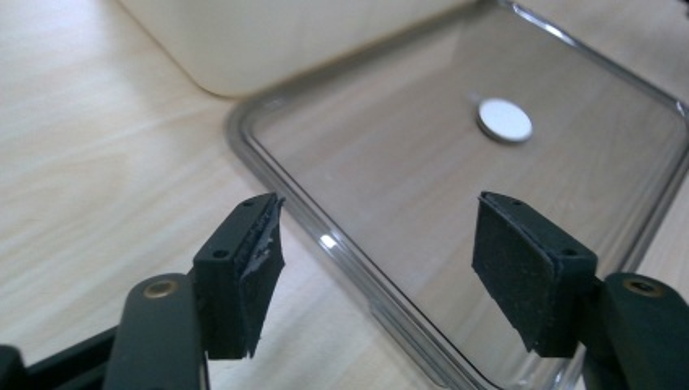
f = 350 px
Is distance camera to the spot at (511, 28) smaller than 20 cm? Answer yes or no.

no

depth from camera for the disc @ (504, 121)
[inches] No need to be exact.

9

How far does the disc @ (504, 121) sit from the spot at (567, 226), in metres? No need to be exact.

0.08

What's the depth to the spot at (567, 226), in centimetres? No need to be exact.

20

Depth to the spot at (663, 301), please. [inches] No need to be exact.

2

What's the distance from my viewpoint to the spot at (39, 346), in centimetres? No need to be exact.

13

